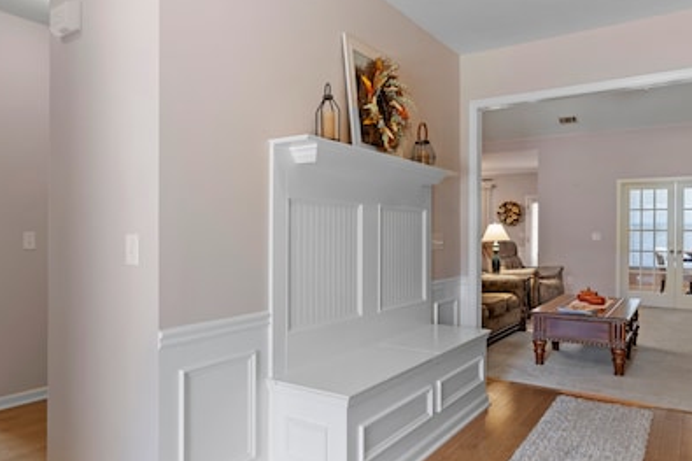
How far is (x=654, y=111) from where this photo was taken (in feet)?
23.1

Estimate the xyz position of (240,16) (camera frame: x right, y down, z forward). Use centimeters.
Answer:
(-47, -96, 239)

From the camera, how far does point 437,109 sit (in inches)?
167

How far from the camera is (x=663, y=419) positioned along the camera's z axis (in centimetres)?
344

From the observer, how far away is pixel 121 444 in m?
2.15

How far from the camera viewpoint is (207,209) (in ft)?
7.25

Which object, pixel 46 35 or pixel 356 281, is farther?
pixel 46 35

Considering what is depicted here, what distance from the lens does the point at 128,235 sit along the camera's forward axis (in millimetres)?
2101

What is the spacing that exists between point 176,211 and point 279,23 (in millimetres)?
1138

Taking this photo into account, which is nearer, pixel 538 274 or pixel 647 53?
pixel 647 53

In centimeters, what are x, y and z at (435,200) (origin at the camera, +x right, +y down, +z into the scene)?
(71, -24, 424)

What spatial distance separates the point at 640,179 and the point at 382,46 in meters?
6.31

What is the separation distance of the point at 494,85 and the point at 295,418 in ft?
10.6

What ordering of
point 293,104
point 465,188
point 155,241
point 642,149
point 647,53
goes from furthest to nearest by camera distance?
point 642,149 → point 465,188 → point 647,53 → point 293,104 → point 155,241

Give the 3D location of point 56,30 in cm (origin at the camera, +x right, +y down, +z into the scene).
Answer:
(-130, -90, 239)

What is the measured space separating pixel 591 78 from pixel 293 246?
9.11ft

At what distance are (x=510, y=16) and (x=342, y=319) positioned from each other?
8.01 feet

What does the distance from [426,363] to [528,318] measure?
430 centimetres

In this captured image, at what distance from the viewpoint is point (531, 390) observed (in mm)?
4039

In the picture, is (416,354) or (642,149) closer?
(416,354)

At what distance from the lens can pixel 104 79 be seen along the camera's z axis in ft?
7.29

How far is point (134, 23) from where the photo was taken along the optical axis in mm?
2089

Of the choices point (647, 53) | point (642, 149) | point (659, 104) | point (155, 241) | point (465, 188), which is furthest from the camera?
point (642, 149)
